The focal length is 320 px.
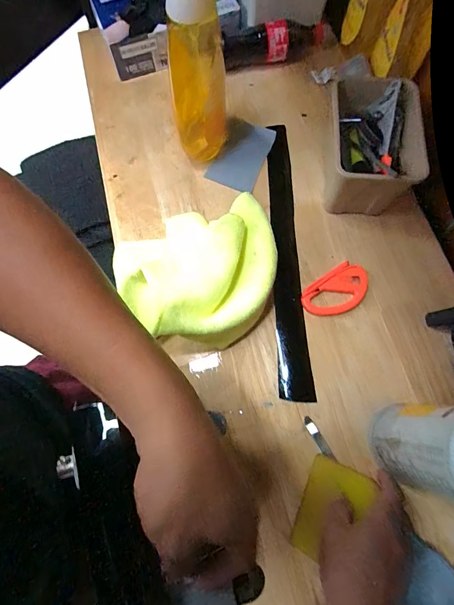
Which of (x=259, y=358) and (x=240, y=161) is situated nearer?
(x=259, y=358)

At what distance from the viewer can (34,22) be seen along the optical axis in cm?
62.7

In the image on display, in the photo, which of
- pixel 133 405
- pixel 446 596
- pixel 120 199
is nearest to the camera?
pixel 133 405

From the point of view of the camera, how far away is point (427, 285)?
442 millimetres

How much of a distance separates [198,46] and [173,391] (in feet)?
1.274

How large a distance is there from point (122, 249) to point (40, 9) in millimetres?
534

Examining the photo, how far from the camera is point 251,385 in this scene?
405 mm

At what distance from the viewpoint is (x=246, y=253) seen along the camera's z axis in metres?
0.413

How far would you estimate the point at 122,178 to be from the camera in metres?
0.493

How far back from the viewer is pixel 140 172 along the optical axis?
0.497 m

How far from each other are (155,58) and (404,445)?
64.7 cm

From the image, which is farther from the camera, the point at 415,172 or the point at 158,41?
the point at 158,41

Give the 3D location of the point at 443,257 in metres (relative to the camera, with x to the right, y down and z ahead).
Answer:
(0.293, -0.061, 0.439)

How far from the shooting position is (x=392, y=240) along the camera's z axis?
46.3 cm

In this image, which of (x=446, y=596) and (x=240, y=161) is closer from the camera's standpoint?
(x=446, y=596)

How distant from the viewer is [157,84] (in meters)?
0.540

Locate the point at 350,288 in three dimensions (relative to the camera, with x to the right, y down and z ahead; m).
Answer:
(0.166, -0.019, 0.437)

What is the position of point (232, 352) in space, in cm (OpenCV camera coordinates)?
(0.8, 6.5, 41.9)

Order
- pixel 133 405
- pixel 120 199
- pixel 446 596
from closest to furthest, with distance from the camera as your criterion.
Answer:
1. pixel 133 405
2. pixel 446 596
3. pixel 120 199

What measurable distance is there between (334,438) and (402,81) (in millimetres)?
458

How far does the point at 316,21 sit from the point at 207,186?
1.073 feet

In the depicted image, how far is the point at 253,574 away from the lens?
262 mm

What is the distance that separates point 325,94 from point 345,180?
0.778 ft
